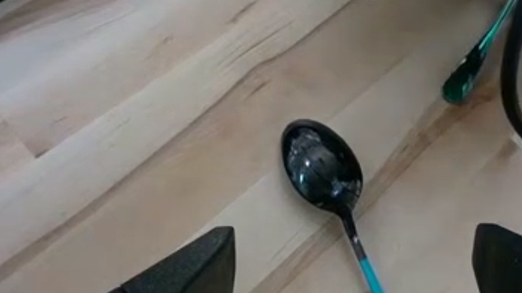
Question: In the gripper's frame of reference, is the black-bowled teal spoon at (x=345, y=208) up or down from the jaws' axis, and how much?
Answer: Down: 0.063 meters.

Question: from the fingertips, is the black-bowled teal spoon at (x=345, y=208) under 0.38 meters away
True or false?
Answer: True.

